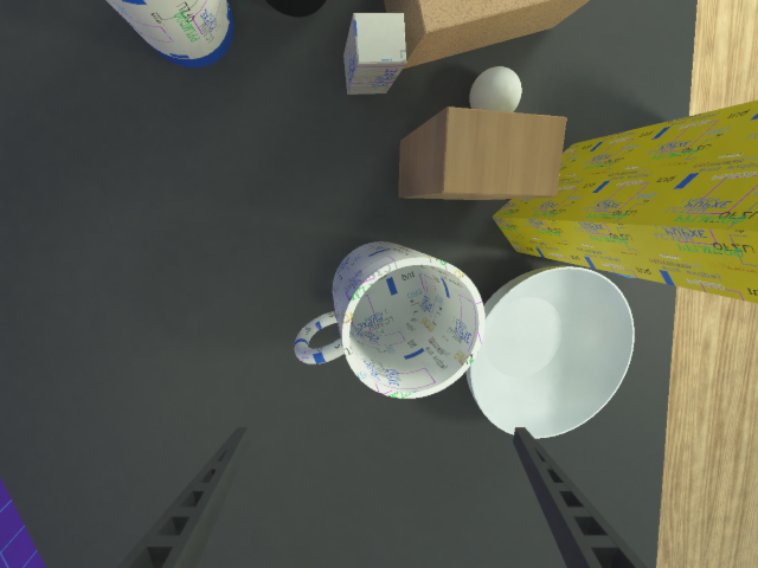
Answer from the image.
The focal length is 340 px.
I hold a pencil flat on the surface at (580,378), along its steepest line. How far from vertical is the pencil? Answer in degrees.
Approx. 43°
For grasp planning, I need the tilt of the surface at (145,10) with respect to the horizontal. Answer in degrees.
Approx. 90°
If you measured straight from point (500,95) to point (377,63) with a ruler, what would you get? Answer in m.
Approx. 0.103 m
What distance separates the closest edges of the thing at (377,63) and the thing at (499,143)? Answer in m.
Approx. 0.038 m
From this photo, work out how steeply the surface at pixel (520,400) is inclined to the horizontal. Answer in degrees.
Approx. 38°
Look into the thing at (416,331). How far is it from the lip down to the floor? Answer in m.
Approx. 0.103 m
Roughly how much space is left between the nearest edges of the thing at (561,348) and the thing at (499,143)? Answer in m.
Approx. 0.068 m
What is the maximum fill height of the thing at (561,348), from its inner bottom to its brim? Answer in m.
Approx. 0.047 m
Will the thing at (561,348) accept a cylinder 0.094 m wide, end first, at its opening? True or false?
True
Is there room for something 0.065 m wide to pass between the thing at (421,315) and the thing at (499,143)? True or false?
False
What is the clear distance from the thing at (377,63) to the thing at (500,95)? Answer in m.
Approx. 0.066 m
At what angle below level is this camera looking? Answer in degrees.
Approx. 73°
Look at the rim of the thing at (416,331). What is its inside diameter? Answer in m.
Approx. 0.082 m
